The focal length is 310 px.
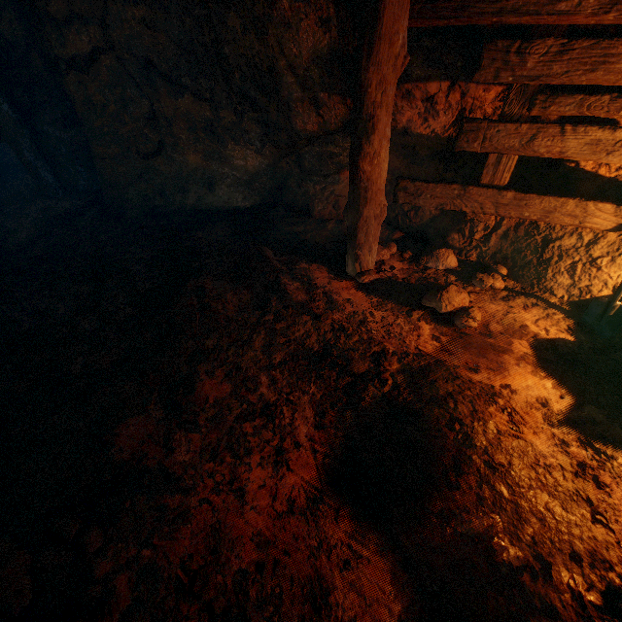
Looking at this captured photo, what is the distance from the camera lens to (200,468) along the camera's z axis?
2176 mm

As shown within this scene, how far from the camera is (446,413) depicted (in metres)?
2.28

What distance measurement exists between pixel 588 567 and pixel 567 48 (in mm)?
3178

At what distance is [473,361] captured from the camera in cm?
266

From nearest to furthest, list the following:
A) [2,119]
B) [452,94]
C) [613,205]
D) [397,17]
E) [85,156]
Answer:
[397,17] < [613,205] < [452,94] < [2,119] < [85,156]

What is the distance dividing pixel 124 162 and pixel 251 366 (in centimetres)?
370

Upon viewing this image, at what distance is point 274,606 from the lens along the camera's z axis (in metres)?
1.69

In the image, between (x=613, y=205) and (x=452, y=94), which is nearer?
(x=613, y=205)

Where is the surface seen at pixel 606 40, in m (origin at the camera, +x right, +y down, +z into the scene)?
(1.90, -1.74, 1.99)

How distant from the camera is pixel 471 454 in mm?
2053

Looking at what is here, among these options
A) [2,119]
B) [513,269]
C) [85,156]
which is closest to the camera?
[513,269]

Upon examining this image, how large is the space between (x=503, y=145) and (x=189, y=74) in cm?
358

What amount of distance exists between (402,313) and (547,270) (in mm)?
1524

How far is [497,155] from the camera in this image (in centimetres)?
266

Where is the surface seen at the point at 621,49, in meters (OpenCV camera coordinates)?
(1.99, -1.68, 2.00)

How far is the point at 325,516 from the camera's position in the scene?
1994mm

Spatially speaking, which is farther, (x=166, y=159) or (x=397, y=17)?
(x=166, y=159)

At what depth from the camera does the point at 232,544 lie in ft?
6.33

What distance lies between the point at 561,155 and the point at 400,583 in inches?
126

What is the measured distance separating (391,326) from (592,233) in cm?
201

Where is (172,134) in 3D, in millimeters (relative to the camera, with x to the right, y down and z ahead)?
(-1901, -2422, 4270)

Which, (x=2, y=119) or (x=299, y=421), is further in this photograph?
(x=2, y=119)

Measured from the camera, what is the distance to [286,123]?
3693 millimetres
